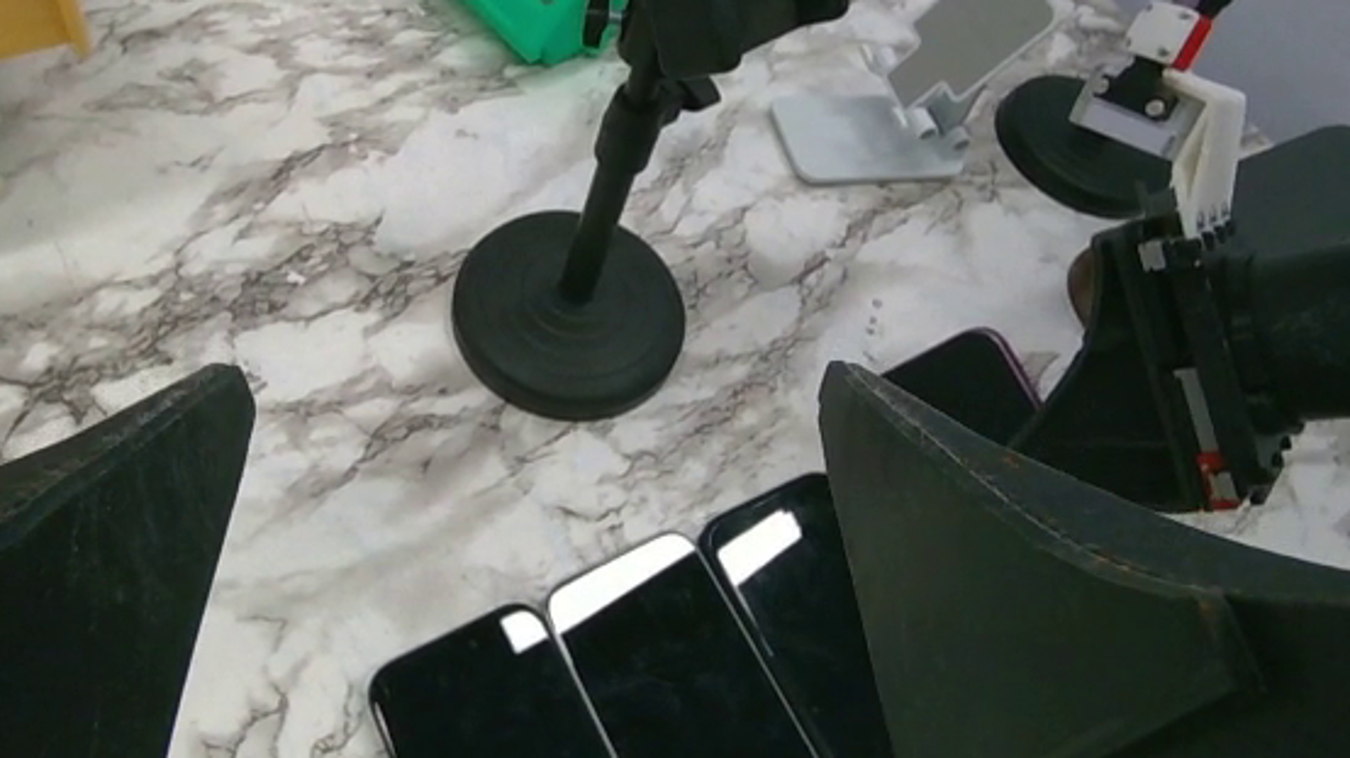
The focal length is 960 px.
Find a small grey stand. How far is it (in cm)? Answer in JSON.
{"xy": [902, 132], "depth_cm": 57.9}
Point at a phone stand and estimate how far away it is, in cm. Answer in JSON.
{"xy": [566, 308], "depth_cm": 44.8}
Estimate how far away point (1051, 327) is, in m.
0.519
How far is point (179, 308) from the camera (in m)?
0.431
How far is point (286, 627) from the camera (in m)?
0.361
